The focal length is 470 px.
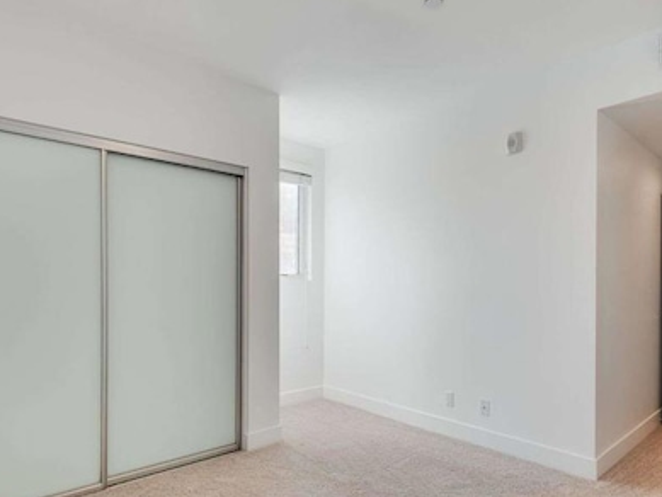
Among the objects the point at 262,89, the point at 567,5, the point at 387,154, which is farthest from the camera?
the point at 387,154

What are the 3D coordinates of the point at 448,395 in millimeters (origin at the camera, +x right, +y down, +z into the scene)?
(949, 1186, 3656)

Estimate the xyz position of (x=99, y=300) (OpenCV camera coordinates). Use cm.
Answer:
(-134, 32, 286)

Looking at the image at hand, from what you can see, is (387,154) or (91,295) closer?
(91,295)

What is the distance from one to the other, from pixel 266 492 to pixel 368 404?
6.10ft

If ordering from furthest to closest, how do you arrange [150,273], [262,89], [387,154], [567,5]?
[387,154] > [262,89] > [150,273] > [567,5]

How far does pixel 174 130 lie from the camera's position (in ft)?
10.5

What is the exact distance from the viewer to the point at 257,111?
3621 mm

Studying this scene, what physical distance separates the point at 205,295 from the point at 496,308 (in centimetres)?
207

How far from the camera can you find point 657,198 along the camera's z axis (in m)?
3.86

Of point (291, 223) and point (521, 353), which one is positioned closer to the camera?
point (521, 353)

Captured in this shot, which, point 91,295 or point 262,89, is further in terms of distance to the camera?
point 262,89

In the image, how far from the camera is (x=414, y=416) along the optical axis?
392cm

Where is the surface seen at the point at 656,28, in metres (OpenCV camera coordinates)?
(1.83, -1.23, 2.65)

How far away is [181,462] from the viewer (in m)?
3.11

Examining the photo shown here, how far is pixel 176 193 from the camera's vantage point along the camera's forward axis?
3.23m

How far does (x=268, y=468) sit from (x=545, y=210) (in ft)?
8.26

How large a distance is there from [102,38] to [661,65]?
3160 mm

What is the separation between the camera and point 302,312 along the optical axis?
4855mm

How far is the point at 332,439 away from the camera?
3.59 meters

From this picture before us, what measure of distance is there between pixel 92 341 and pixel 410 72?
8.70 ft

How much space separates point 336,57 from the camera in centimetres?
315

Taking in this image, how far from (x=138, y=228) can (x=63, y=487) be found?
1.54m
